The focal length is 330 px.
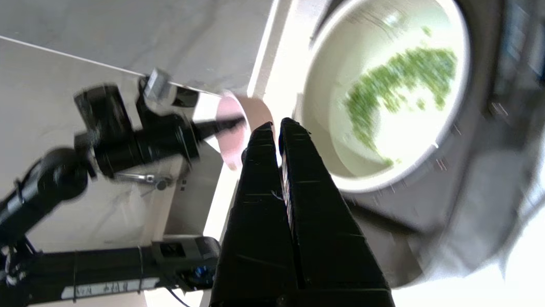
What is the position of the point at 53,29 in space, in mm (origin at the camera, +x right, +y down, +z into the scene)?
(-432, -243, 621)

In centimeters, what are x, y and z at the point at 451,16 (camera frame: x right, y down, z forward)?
(16.7, -12.9, 31.7)

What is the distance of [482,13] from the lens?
300 mm

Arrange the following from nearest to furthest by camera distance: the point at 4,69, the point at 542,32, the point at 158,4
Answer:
1. the point at 542,32
2. the point at 158,4
3. the point at 4,69

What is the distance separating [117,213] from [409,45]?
1.303 meters

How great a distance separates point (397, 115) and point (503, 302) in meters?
0.253

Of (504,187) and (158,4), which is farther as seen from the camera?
(158,4)

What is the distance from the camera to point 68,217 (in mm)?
1253

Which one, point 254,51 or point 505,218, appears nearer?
point 505,218

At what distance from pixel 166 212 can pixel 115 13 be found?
0.997m

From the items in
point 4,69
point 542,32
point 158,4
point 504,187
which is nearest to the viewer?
point 542,32

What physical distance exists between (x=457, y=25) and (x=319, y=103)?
0.727ft

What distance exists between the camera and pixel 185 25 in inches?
28.16

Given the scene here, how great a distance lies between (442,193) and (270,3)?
2.134ft

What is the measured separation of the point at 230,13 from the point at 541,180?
647 millimetres

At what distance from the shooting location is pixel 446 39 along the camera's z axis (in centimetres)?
39.5

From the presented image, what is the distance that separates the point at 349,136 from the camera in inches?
20.22

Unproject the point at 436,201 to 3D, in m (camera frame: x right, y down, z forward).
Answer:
(0.144, 0.042, 0.301)

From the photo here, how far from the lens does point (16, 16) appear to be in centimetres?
58.4

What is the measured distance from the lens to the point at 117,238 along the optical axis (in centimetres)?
140.3

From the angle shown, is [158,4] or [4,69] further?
[4,69]

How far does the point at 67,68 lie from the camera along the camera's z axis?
1078mm

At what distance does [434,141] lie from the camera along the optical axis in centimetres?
30.4
